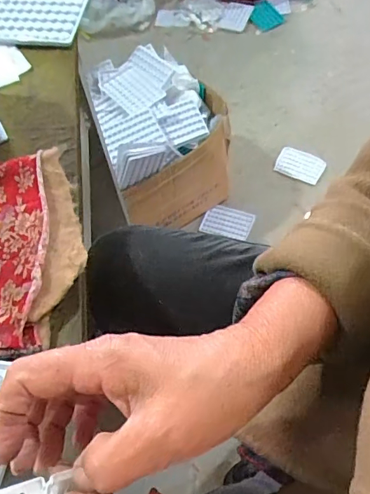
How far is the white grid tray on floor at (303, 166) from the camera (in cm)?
126.0
